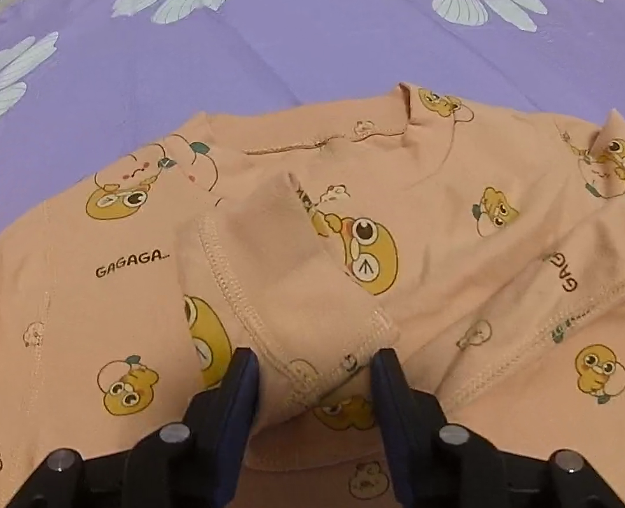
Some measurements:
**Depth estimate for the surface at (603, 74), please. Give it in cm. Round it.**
27 cm.

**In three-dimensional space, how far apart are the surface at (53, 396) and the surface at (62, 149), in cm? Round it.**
16 cm.

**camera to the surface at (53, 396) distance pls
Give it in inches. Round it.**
5 in.

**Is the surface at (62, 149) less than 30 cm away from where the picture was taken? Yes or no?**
Yes.

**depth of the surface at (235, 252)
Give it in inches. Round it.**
5 in.

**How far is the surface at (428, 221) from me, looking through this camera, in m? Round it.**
0.15 m.

